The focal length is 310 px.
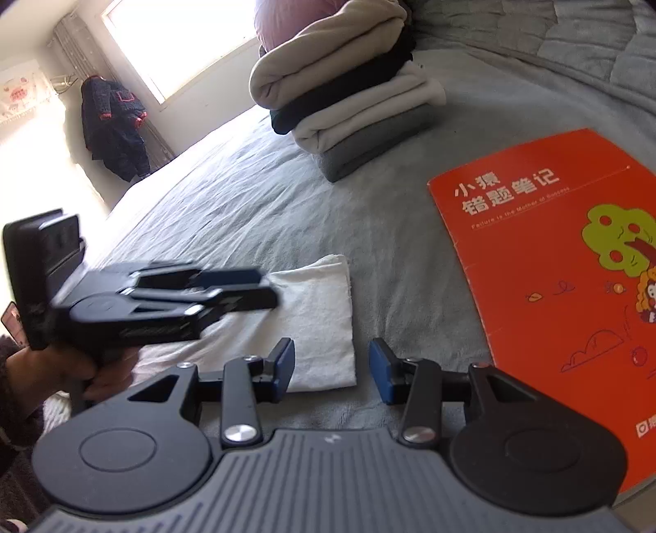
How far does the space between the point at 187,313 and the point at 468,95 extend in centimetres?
38.5

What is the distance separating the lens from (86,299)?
14.6 centimetres

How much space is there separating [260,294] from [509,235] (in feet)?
0.529

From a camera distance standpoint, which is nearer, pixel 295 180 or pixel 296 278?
pixel 296 278

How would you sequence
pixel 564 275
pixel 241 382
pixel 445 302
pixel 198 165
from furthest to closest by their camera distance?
pixel 198 165 > pixel 445 302 > pixel 564 275 > pixel 241 382

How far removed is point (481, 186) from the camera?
187 millimetres

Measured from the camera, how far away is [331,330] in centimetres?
17.6

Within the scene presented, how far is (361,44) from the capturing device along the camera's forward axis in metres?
0.247

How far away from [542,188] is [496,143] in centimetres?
8.7

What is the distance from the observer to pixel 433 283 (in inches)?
6.50

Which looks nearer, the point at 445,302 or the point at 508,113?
the point at 445,302

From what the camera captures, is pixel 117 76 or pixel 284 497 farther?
pixel 117 76

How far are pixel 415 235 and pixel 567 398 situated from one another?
141mm

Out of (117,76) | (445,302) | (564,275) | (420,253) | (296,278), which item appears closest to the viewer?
(564,275)

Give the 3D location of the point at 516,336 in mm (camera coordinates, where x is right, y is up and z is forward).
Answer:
(84, -29, 117)

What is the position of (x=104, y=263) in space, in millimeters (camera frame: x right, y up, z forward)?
(-696, 28, 752)

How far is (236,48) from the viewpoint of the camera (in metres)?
2.027

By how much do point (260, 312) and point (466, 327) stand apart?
14.1 centimetres

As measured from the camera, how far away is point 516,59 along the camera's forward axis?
29.6cm

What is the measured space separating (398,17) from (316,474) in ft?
1.155

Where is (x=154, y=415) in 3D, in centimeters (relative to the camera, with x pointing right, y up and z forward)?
(-4.0, -3.2, 5.5)

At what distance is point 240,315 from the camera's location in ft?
0.736

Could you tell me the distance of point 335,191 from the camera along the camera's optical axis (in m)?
0.308
